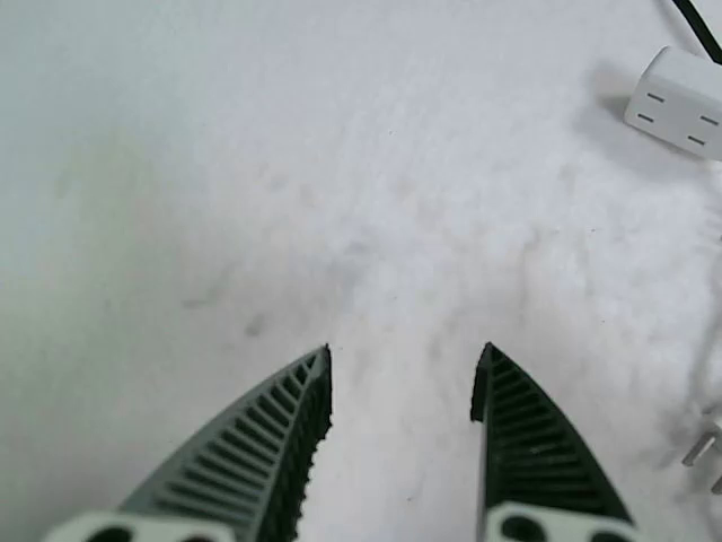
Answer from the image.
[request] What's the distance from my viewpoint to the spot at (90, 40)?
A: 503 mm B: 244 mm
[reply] B
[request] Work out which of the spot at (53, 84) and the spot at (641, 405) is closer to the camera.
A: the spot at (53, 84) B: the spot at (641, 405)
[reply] B
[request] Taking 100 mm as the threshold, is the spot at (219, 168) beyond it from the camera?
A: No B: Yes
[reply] B
